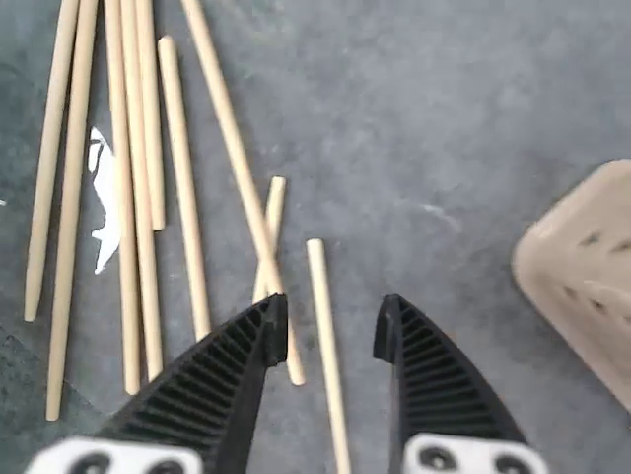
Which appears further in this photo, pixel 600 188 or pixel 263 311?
pixel 600 188

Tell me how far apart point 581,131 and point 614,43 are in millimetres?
38

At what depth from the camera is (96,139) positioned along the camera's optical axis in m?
0.181

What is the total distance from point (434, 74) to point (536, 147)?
5.3 cm

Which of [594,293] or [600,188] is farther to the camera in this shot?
[600,188]

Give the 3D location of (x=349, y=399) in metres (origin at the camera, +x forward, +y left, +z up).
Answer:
(0.195, -0.011, -0.071)

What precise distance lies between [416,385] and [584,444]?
0.156 meters

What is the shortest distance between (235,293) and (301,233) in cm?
3.8

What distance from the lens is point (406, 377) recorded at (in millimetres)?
97

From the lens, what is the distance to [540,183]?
18.8 centimetres

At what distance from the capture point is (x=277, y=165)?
0.184m

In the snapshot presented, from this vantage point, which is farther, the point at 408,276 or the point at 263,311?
the point at 408,276

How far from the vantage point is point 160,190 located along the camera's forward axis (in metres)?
0.182

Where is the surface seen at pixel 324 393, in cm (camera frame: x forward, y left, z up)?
(19.5, 0.0, -6.8)

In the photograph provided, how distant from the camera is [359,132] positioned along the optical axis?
0.604ft

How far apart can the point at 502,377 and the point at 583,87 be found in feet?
0.418

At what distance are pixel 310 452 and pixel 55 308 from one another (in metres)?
0.125

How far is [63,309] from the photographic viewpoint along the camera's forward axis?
18.6 centimetres

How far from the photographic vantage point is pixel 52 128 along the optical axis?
17.4cm

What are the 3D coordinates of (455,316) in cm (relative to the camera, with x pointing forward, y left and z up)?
(19.3, -5.6, -3.4)

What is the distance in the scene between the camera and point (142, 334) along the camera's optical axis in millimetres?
192
